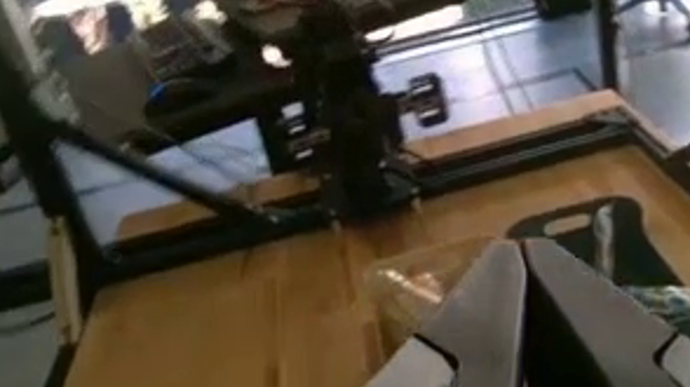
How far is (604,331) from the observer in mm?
74

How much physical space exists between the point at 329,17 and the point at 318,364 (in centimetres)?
36.9

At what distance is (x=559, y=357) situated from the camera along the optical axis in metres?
0.080

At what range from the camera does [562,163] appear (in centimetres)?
99.8

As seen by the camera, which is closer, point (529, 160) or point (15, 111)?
point (15, 111)

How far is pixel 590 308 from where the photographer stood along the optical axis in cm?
7.9

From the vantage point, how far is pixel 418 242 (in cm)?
92.2

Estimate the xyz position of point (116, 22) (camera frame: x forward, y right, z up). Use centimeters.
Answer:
(400.2, -114.0, 87.7)

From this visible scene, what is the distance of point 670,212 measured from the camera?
836 mm

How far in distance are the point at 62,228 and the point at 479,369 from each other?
3.144ft

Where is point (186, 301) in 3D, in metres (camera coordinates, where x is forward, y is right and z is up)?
(0.940, -0.180, -0.124)

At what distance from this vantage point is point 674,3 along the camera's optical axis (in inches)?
145.14

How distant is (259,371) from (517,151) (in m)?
0.477

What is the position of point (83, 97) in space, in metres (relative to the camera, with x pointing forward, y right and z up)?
(1.516, -0.487, 0.186)

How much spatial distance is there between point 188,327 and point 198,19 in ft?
3.344

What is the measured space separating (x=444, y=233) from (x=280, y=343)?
0.781 ft

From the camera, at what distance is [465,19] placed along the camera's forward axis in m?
3.929

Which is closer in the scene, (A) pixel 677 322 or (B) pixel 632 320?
(B) pixel 632 320

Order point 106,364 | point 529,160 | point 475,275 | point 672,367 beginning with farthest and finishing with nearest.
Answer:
point 529,160 > point 106,364 > point 475,275 > point 672,367

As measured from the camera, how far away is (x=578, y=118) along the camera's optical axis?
3.573ft

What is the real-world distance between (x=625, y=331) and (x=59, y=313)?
93.6 centimetres

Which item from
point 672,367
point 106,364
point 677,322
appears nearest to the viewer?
point 672,367
